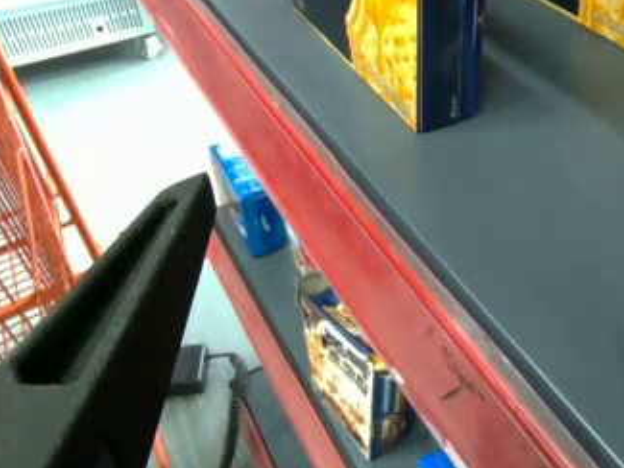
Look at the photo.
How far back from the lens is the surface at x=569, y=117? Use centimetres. 28.4 centimetres
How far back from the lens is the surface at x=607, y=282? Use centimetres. 21.2 centimetres
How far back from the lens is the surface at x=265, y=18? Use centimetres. 38.2 centimetres
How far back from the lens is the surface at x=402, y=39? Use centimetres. 27.2 centimetres
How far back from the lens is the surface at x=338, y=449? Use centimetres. 53.9 centimetres
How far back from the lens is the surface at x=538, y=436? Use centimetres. 18.2 centimetres
